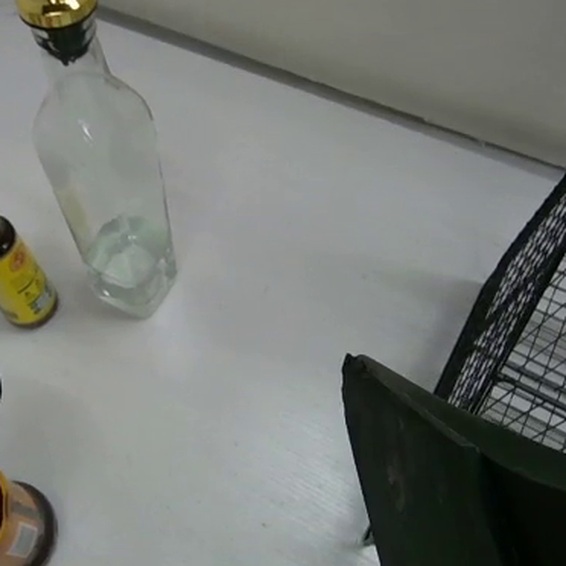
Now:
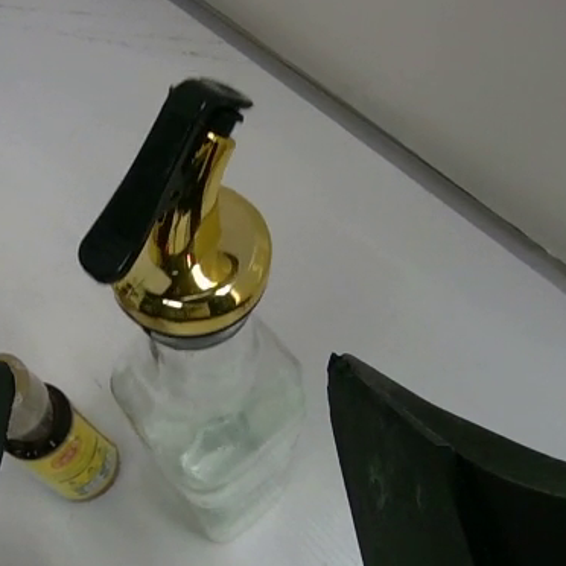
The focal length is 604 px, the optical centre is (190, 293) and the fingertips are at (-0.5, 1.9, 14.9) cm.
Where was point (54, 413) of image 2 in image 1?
[1, 224]
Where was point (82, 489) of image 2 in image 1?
[35, 304]
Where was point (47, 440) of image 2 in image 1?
[0, 244]
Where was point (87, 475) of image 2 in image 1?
[36, 287]
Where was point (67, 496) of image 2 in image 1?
[26, 320]
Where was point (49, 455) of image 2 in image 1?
[3, 257]
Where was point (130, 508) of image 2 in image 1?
[74, 322]
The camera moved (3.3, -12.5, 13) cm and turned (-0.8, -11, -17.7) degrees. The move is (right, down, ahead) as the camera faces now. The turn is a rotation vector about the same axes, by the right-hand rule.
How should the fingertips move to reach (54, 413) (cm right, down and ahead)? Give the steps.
Match in image 1: (1, 224)
Lens distortion: small
With the camera's turn undone = (1, 224) rotated by (0.8, 11, 17.7) degrees = (150, 183)
Disparity in y = 183 - 413 = -230 px
Pixels from centre = 183 - 293 = -110 px
Depth = (focal length * move down - pixels from centre * move ahead) / disparity = (604 * (-12.5) - (-110) * 13) / (-230) = (-7550 - (-1430)) / (-230) = -6120 / (-230) = 26.6 cm
Right of the camera = (x - centre x) * depth / focal length = (54 - 190) * 26.6 / 604 = -6.0 cm
Down from the camera = (y - centre y) * depth / focal length = (413 - 293) * 26.6 / 604 = 5.3 cm
From the fingertips = (right, down, depth) - fingertips = (-6.0, 5.3, 26.6) - (-0.5, 1.9, 14.9) = (-5.5, 3.4, 11.7) cm
Would the fingertips close on that exact spot? no
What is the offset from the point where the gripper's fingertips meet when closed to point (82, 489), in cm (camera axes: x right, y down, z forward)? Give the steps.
Match in image 1: (35, 304)
Lens distortion: small
With the camera's turn undone = (35, 304) rotated by (0.8, 11, 17.7) degrees = (158, 267)
Disparity in y = 267 - 489 = -222 px
Pixels from centre = 267 - 293 = -26 px
Depth = (focal length * move down - pixels from centre * move ahead) / disparity = (604 * (-12.5) - (-26) * 13) / (-222) = (-7550 - (-338)) / (-222) = -7212 / (-222) = 32.5 cm
Right of the camera = (x - centre x) * depth / focal length = (82 - 190) * 32.5 / 604 = -5.8 cm
Down from the camera = (y - centre y) * depth / focal length = (489 - 293) * 32.5 / 604 = 10.5 cm
From the fingertips = (right, down, depth) - fingertips = (-5.8, 10.5, 32.5) - (-0.5, 1.9, 14.9) = (-5.3, 8.6, 17.6) cm
Would the fingertips close on that exact spot? no
